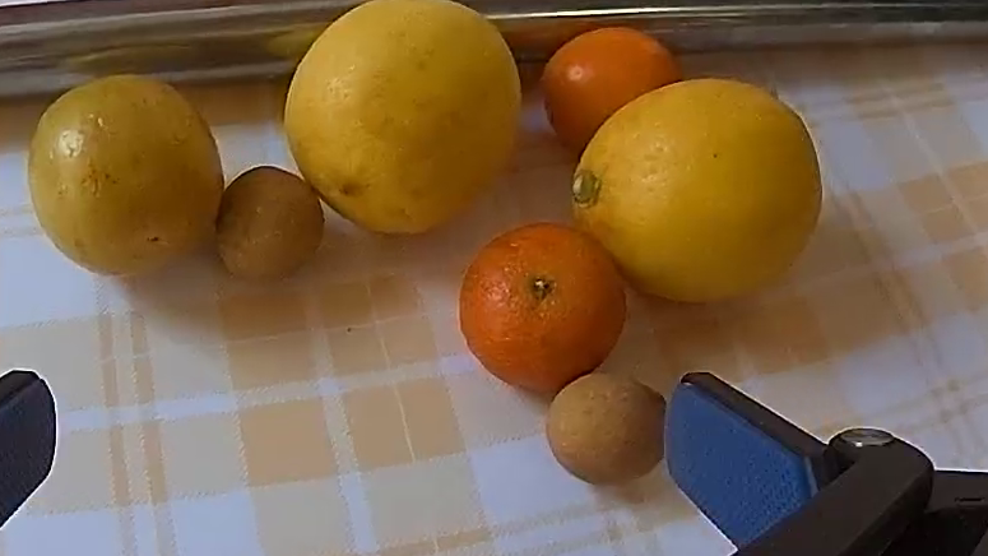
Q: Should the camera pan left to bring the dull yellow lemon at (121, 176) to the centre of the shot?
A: yes
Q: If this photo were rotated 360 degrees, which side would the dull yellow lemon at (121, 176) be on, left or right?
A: left
